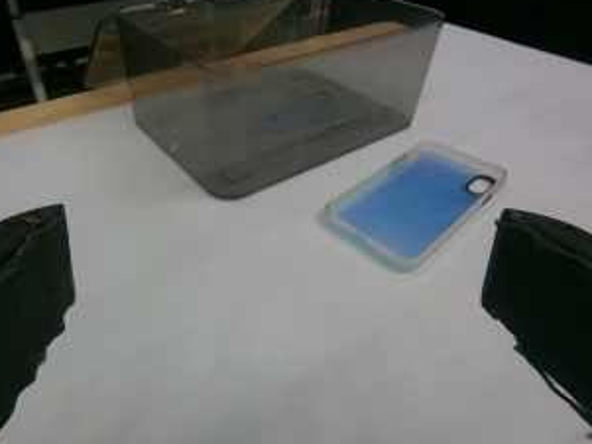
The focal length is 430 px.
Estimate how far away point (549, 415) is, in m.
0.196
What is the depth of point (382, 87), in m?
0.343
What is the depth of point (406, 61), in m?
0.342
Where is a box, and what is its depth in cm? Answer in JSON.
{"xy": [276, 67], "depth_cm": 26.5}
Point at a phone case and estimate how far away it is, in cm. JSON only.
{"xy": [402, 213], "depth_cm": 30.7}
